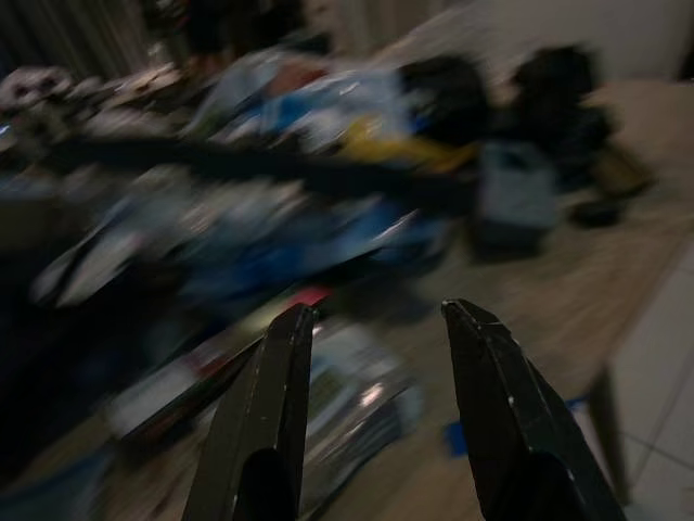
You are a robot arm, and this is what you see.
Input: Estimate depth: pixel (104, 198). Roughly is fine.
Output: 30 centimeters
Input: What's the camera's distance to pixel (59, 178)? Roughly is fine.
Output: 29 centimeters
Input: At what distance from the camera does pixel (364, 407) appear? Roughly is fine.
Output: 22 centimeters
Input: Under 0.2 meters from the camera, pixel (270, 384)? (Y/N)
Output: Y
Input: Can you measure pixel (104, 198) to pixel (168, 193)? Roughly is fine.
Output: 5 centimeters
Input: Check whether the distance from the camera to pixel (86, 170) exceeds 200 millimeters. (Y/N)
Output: Y
